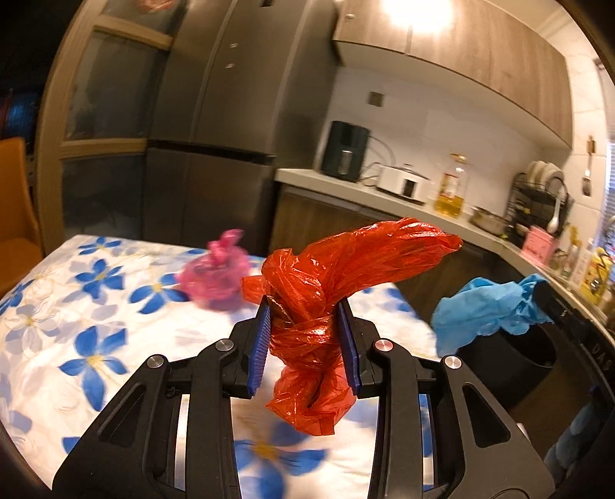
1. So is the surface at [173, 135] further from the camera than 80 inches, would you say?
Nope.
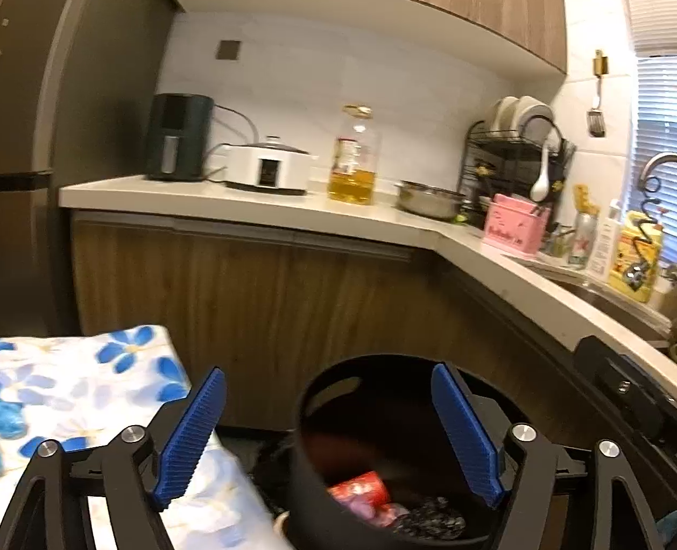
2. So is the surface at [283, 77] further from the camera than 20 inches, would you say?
Yep.
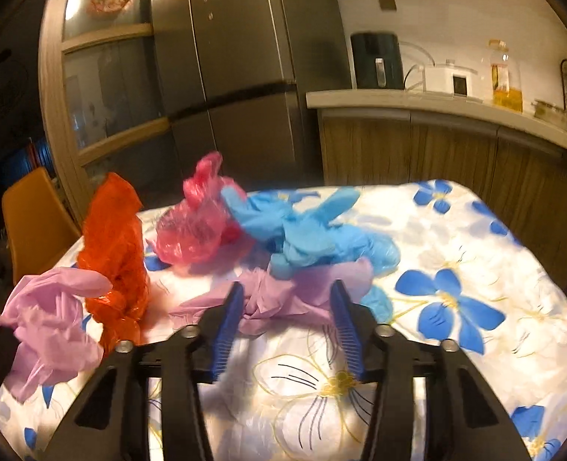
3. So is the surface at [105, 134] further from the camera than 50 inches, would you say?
Nope.
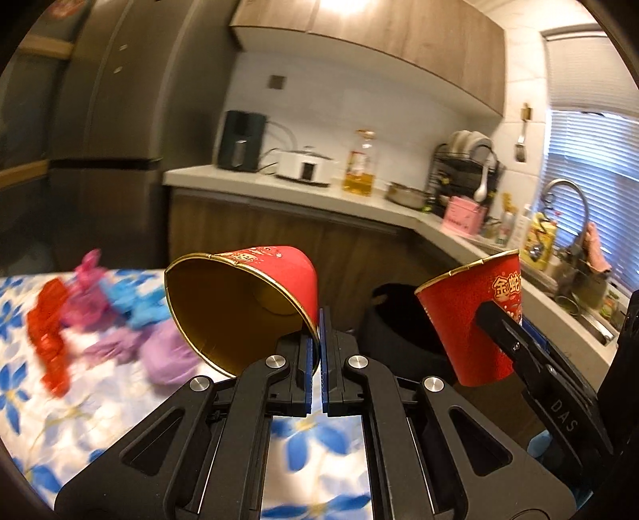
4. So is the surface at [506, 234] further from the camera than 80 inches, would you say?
Nope.
